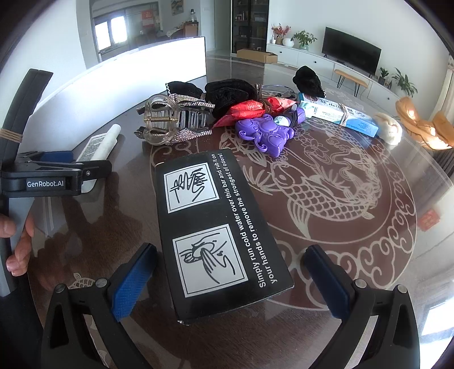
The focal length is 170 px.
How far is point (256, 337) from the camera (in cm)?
7.9
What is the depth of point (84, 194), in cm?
14.0
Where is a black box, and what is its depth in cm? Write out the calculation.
Position in the image: (218, 230)
Endpoints: (162, 246), (263, 216)
Span in the image = √((263 - 162)² + (246 - 216)²) = 105 px
Actual span ≈ 5.4 cm
Depth = focal length · actual span / span in the image = 170 · 5.4 / 105 = 8.7 cm
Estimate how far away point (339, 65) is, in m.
1.554
